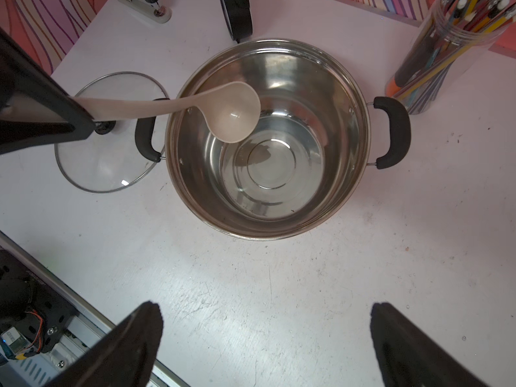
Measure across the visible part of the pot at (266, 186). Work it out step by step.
Real size: about 25.9 cm
Edge pixels: (186, 205), (349, 74)
Size in pixels = sqrt((349 - 186)^2 + (205 - 74)^2) = 209 px
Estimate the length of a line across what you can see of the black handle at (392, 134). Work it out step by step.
Real size: about 7.6 cm
Edge pixels: (391, 97), (394, 164)
Size in pixels = sqrt((394 - 391)^2 + (164 - 97)^2) = 67 px
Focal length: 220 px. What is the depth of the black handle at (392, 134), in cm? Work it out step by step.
Depth = focal length * real size / size in pixels = 220 * 7.6 / 67 = 25.0 cm
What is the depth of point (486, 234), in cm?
33.6
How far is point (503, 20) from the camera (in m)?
0.231
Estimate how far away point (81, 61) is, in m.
0.492
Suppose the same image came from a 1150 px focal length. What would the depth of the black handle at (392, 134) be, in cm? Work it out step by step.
Depth = focal length * real size / size in pixels = 1150 * 7.6 / 67 = 130.4 cm
